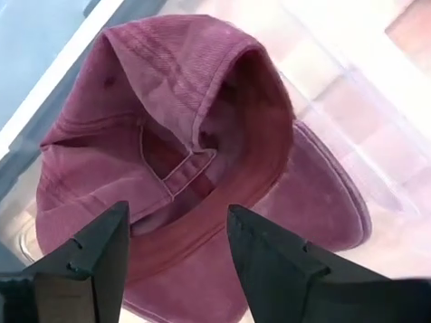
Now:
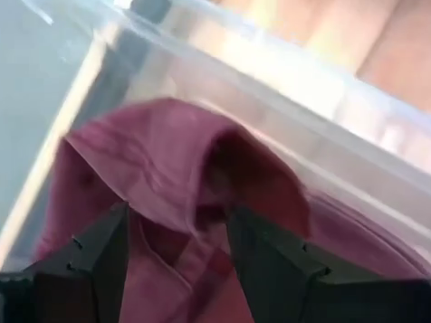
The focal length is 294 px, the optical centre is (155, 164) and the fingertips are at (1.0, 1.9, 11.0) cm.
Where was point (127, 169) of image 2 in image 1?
[152, 73]
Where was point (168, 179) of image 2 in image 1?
[190, 85]
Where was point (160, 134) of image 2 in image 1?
[193, 44]
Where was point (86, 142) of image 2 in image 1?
[123, 41]
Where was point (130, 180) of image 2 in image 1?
[153, 83]
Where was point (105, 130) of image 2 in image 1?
[142, 34]
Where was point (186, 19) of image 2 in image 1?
out of view
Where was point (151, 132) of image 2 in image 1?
[185, 41]
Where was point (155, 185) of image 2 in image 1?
[176, 90]
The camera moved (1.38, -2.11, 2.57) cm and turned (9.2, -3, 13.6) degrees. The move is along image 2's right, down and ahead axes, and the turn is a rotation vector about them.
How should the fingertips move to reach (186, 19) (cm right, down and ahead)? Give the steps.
Match in image 1: out of view, so can't triangulate
Depth by eye ≈ 24.2 cm
Right of the camera = (x - centre x) · depth / focal length = (186 - 155) · 24.2 / 294 = 2.6 cm
Down from the camera = (y - centre y) · depth / focal length = (19 - 164) · 24.2 / 294 = -11.9 cm
From the fingertips = (right, down, depth) - fingertips = (2.6, -11.9, 24.2) - (1.0, 1.9, 11.0) = (1.6, -13.8, 13.2) cm
If I closed now, would that point be between the fingertips? no
